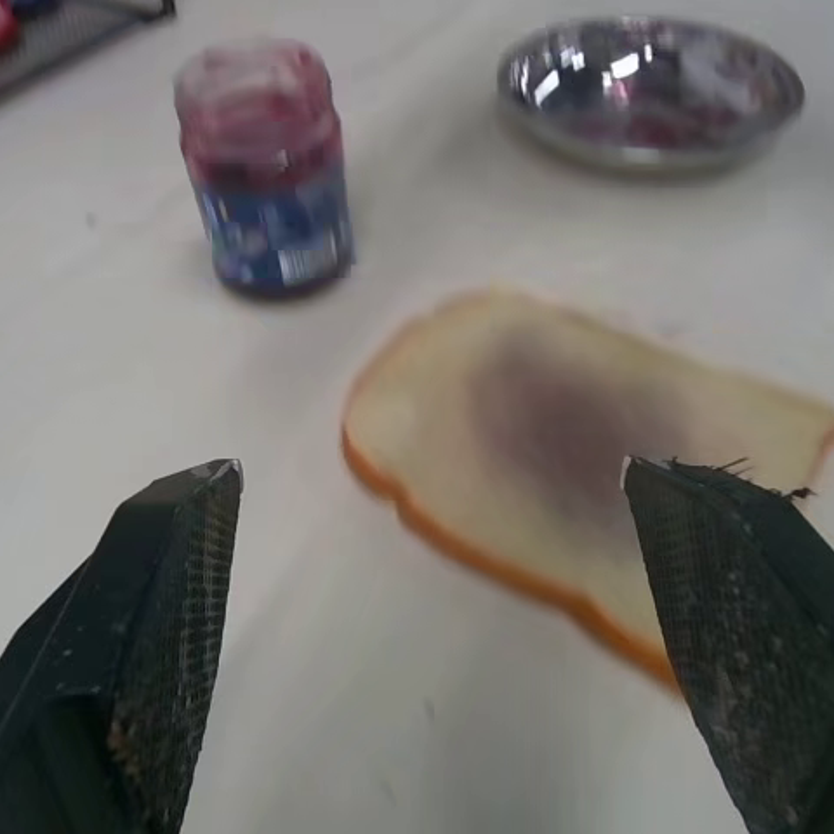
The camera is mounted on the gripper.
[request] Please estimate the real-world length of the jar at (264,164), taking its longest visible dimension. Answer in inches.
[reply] Looks like 3.5in.
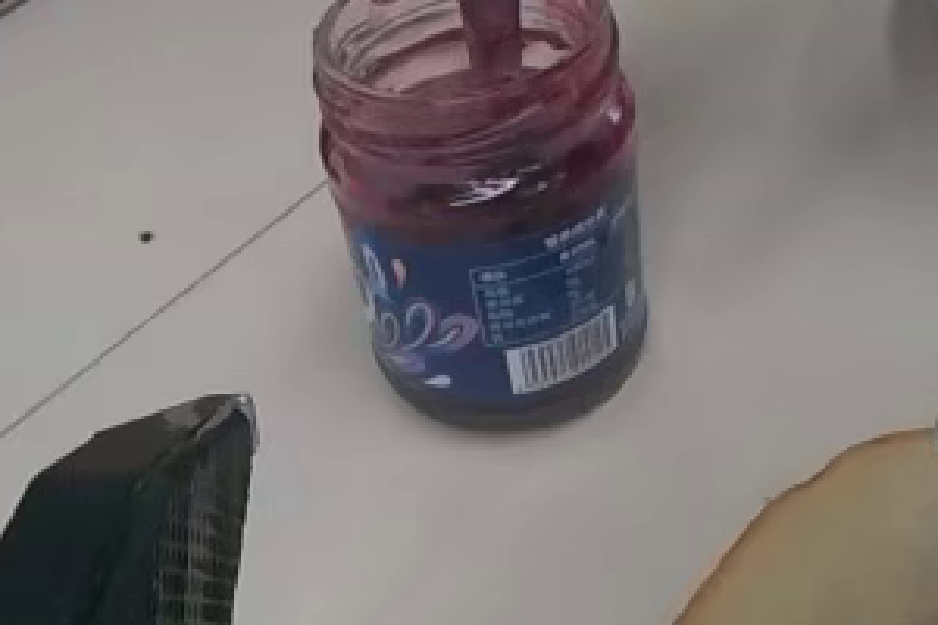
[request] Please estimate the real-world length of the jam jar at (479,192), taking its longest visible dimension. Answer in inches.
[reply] Looks like 2.9in.
